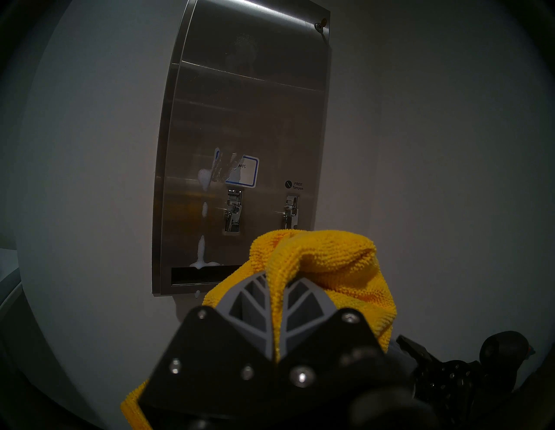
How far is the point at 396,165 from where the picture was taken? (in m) 0.586 meters
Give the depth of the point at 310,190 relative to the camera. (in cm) 47.1 centimeters
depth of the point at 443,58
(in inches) 17.5 inches
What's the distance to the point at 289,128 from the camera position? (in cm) 42.9 centimeters
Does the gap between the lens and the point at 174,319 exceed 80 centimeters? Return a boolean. false
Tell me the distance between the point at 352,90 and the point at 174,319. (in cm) 73.7 centimeters
